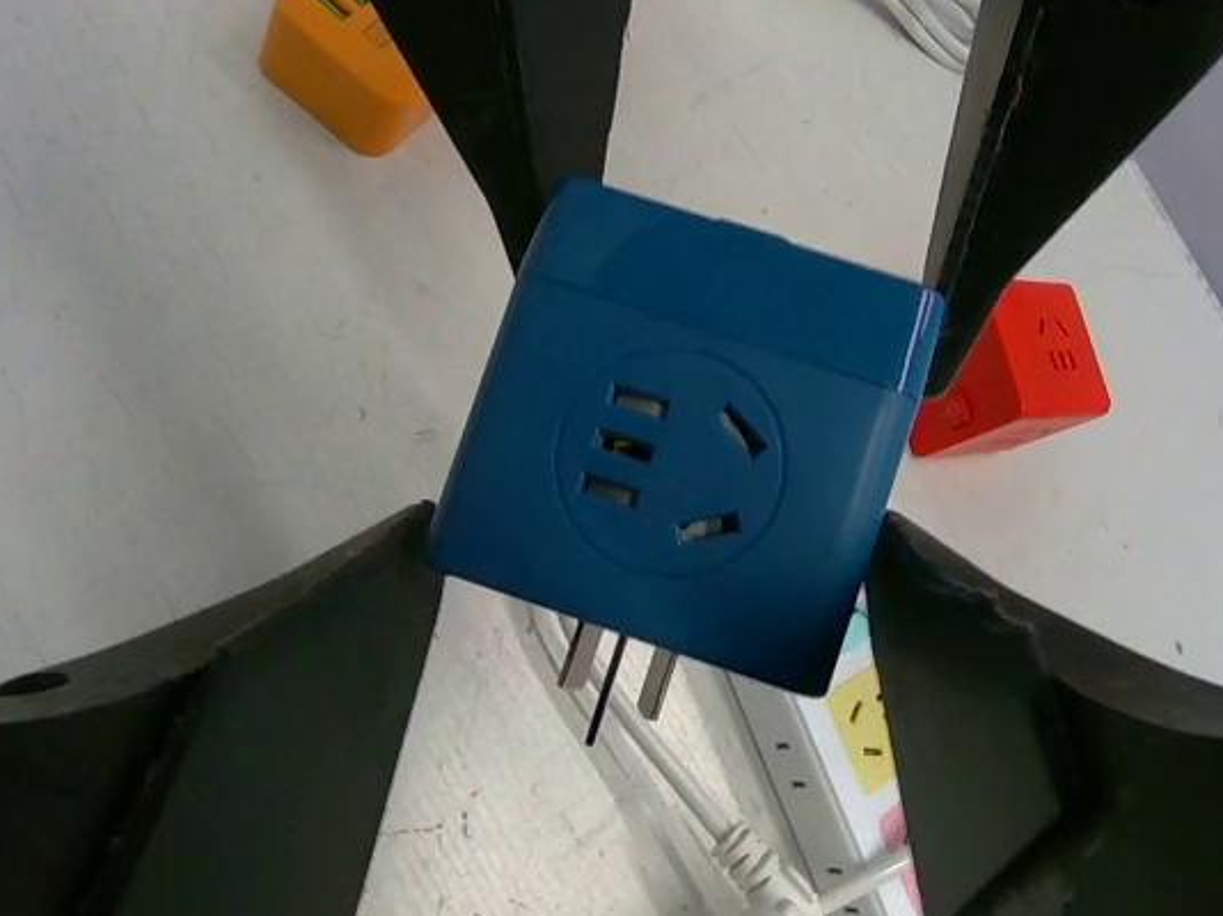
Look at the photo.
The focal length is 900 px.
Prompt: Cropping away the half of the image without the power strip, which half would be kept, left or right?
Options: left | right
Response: right

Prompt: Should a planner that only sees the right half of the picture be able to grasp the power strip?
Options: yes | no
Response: yes

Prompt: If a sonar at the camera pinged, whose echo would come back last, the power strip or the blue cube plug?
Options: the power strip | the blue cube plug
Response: the power strip

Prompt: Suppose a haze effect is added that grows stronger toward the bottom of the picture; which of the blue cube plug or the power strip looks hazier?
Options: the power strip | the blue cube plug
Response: the power strip

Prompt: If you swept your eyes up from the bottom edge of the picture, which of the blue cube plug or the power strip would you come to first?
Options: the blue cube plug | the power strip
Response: the power strip

